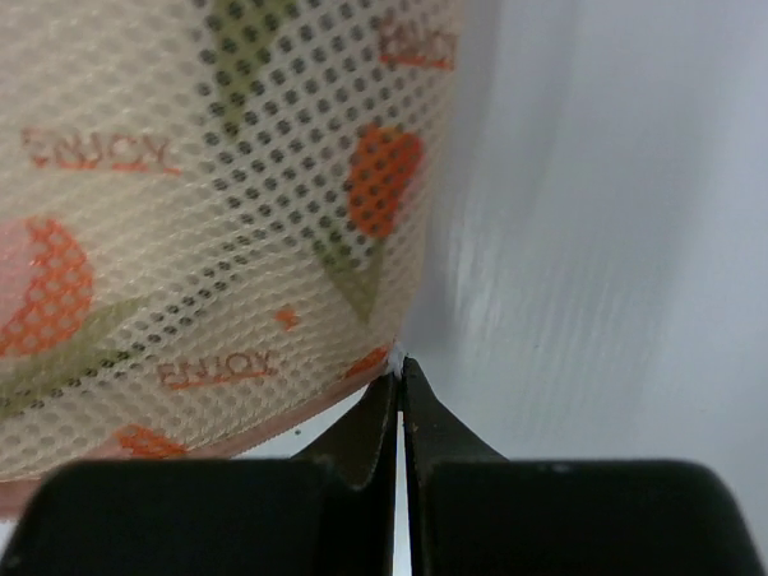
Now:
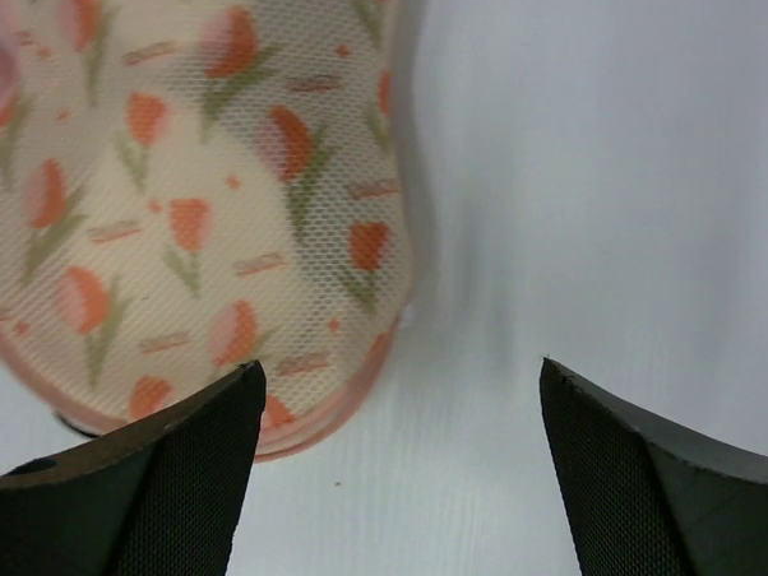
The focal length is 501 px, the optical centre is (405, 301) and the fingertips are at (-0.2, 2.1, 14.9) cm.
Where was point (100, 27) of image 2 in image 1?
out of view
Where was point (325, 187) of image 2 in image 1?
[329, 6]
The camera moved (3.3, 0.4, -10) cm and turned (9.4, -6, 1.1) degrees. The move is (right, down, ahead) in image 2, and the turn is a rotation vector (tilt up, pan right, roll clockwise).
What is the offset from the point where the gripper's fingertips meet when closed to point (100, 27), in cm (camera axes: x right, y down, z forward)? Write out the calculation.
Match in image 1: out of view, so can't triangulate
Depth by eye ≈ 19.9 cm
Right of the camera ≈ -12.3 cm
Down from the camera ≈ -11.1 cm
Offset = (right, down, depth) - fingertips = (-12.3, -11.1, 19.9) - (-0.2, 2.1, 14.9) = (-12.1, -13.2, 5.0) cm
Is that point where the fingertips would close? no
